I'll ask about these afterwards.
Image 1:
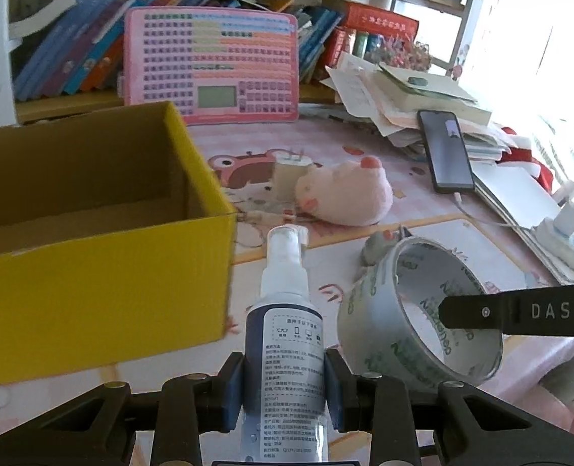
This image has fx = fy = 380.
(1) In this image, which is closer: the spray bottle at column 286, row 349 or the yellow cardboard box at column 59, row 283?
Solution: the spray bottle
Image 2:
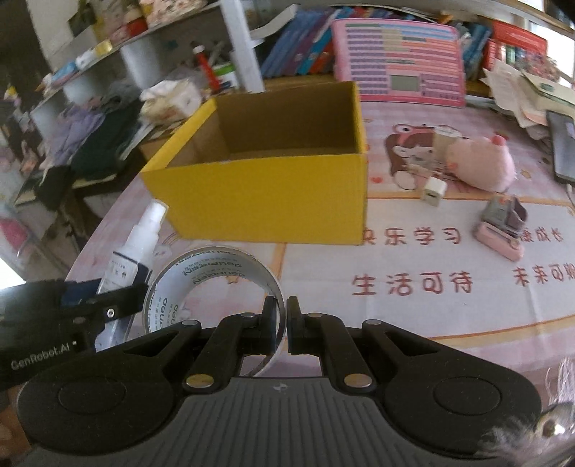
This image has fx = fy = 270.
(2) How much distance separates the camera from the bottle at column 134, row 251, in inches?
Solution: ~6.6 inches
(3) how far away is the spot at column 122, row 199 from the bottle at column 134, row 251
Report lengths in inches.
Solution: ~15.2 inches
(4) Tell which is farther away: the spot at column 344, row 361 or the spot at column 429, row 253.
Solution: the spot at column 429, row 253
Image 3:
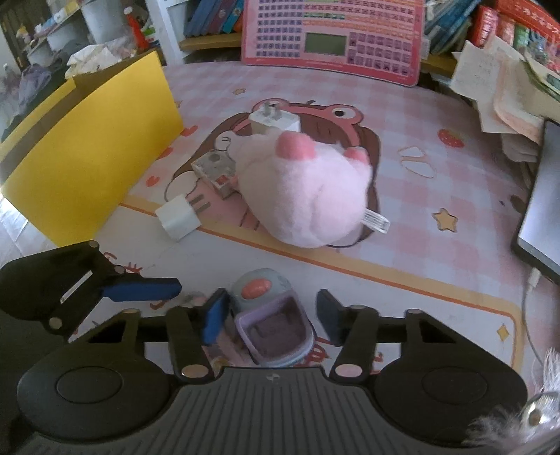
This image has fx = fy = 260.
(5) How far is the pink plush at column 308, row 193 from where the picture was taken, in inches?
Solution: ~5.5 inches
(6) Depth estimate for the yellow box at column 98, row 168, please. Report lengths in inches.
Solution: ~8.4 inches
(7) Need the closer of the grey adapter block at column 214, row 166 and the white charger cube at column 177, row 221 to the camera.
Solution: the white charger cube
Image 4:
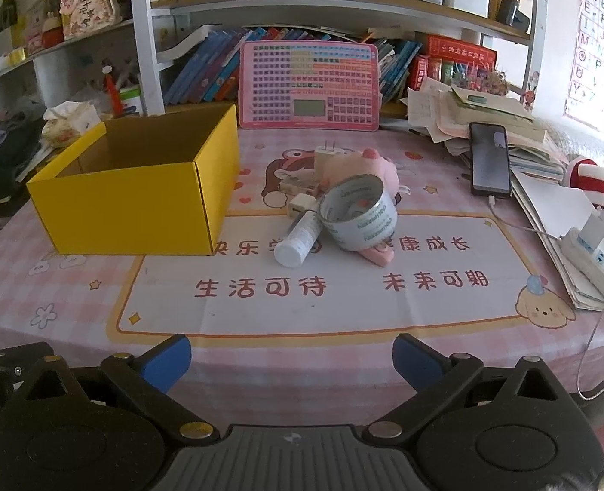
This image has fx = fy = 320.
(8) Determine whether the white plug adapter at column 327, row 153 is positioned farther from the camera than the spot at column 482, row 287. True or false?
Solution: true
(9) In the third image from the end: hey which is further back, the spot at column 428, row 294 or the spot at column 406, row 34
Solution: the spot at column 406, row 34
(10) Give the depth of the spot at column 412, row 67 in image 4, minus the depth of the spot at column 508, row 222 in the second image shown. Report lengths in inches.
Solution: 18.2 inches
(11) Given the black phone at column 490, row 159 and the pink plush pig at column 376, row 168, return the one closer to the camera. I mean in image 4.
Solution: the pink plush pig
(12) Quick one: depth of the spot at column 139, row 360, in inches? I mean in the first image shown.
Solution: ~10.0 inches
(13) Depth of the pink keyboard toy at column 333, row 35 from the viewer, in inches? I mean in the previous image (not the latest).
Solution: ~13.0 inches
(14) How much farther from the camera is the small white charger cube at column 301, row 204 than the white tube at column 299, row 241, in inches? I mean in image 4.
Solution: ~2.5 inches
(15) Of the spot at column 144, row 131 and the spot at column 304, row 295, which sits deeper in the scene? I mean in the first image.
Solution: the spot at column 144, row 131
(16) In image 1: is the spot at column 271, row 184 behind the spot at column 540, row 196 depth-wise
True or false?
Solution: false
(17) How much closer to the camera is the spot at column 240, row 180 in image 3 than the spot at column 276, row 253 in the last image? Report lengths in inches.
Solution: 5.9 inches
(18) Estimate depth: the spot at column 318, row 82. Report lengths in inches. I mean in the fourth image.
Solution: ~26.0 inches
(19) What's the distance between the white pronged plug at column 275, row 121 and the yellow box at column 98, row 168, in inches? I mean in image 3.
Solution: ~7.0 inches
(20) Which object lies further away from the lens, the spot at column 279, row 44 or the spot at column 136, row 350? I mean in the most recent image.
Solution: the spot at column 279, row 44
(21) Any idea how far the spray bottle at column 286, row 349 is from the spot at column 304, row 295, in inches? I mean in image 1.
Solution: ~1.1 inches
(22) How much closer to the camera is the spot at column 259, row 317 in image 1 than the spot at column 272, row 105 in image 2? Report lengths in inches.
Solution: 9.8 inches
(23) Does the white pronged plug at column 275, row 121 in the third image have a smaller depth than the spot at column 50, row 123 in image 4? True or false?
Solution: true
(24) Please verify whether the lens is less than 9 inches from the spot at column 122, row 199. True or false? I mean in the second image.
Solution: false
